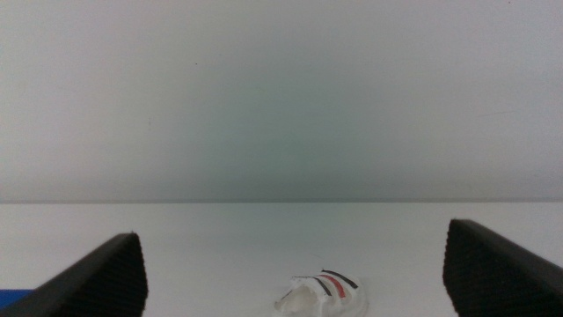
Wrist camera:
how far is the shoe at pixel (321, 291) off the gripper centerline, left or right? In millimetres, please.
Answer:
Right 30 millimetres
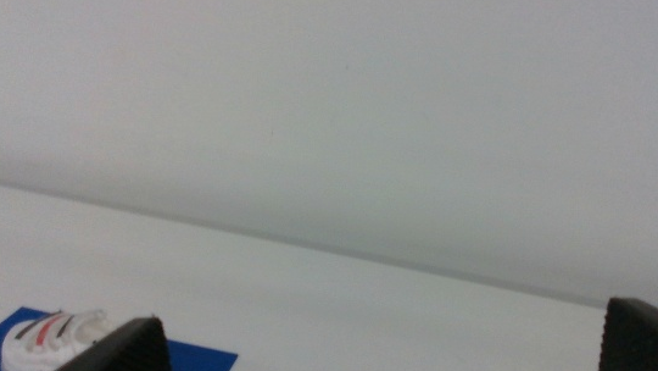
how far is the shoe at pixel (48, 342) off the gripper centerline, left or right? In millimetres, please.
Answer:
Left 236 millimetres
